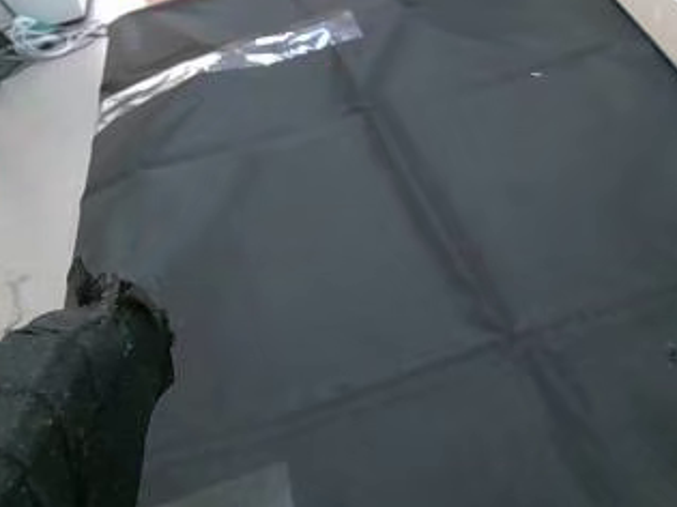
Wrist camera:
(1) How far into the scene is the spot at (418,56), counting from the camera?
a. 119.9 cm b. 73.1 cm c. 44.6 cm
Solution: c. 44.6 cm
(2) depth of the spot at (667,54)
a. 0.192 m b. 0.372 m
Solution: b. 0.372 m
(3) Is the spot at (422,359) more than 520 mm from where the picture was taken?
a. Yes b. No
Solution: b. No
